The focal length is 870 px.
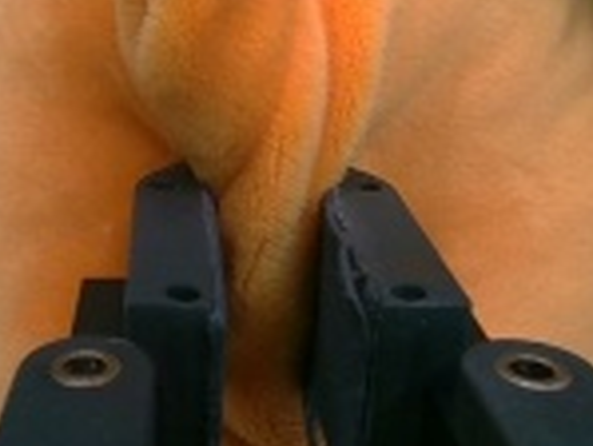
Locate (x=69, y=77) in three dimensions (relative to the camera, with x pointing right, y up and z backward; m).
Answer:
(-0.026, 0.017, -0.097)

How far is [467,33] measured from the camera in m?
0.10

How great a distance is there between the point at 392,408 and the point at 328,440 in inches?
0.54

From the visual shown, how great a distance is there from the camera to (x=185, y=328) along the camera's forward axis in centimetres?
7.5

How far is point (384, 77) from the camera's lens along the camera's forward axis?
0.328 feet

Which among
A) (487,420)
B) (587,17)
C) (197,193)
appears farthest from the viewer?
(587,17)

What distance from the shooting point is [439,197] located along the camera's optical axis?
113 mm

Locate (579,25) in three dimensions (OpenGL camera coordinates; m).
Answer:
(0.036, 0.025, -0.115)

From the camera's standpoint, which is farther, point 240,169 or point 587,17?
point 587,17

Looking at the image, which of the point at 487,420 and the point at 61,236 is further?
the point at 61,236

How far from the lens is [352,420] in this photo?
83 millimetres

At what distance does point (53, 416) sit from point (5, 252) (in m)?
0.05

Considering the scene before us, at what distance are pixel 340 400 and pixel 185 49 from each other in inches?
1.53

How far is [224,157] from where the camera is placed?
95mm

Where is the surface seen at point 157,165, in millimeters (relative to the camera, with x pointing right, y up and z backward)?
(-17, 7, -102)

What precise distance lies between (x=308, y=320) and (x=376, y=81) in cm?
2.8

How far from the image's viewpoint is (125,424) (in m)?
0.06

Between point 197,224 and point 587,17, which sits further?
point 587,17

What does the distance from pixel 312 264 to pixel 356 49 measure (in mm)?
24

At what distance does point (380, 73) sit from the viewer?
0.10 meters

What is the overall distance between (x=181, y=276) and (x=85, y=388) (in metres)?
0.02

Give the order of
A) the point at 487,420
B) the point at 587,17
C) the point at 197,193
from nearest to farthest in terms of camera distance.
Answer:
1. the point at 487,420
2. the point at 197,193
3. the point at 587,17

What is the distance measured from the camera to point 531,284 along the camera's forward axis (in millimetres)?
122
